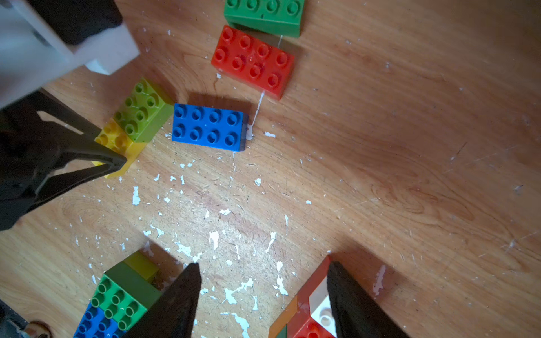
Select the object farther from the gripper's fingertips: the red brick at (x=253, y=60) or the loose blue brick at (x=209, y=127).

red brick

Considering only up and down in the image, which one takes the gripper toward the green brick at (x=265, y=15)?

up

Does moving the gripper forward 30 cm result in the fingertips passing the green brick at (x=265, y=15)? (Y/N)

Y

